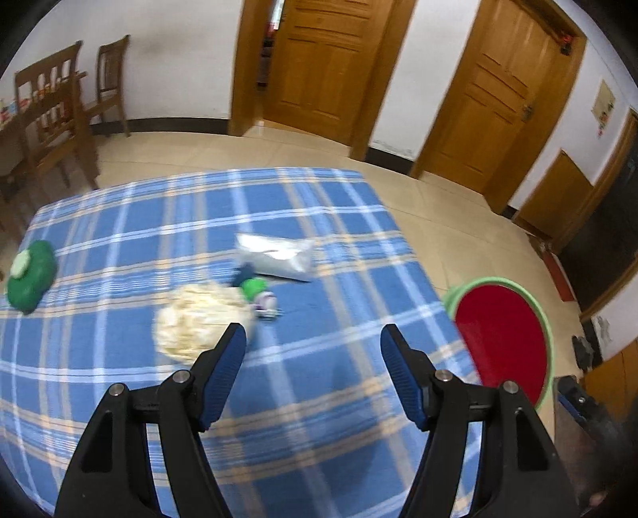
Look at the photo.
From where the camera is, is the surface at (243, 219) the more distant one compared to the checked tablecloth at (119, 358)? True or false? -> True
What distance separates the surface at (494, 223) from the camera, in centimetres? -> Somewhere near 157.3 centimetres.
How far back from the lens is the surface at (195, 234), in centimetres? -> I'd say 23.2 centimetres.
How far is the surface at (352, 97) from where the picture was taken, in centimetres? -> I'd estimate 142.6 centimetres.
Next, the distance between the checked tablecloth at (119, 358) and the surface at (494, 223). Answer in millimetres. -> Roughly 2180 millimetres.
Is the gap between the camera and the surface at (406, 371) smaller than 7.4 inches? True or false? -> True
